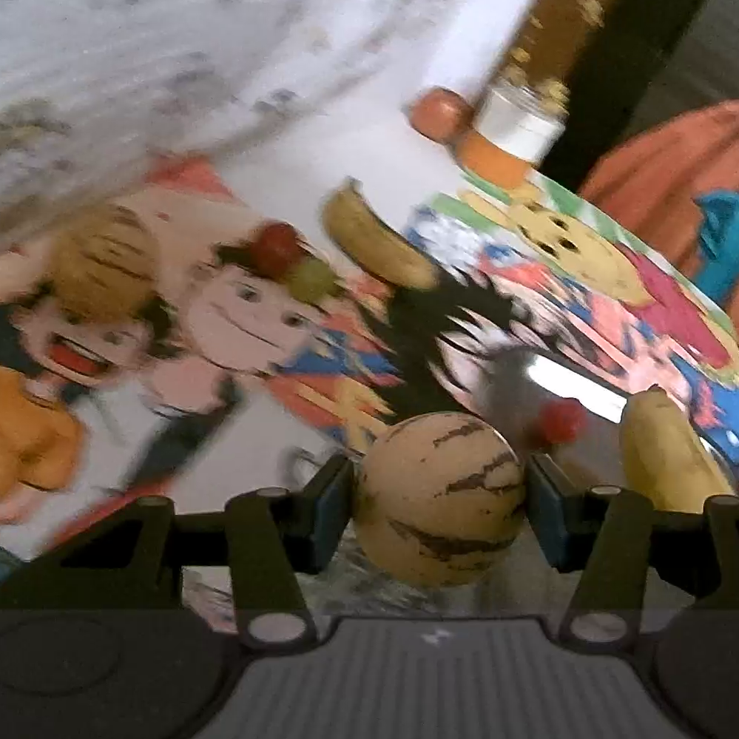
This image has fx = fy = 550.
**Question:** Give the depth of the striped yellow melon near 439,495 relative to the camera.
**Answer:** 12.6 cm.

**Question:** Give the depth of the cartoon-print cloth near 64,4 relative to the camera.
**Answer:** 13.9 cm.

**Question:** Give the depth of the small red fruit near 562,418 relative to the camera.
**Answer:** 29.7 cm.

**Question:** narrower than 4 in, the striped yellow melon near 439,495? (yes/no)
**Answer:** Yes.

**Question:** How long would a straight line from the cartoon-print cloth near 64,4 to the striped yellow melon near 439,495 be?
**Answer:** 21.0 cm.

